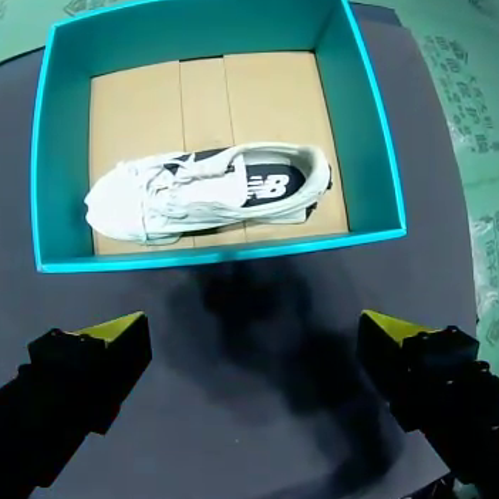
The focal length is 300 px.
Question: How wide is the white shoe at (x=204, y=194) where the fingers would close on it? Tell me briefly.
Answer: Just about 0.074 meters.

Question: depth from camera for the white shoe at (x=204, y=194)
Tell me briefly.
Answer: Estimated at 0.293 meters.

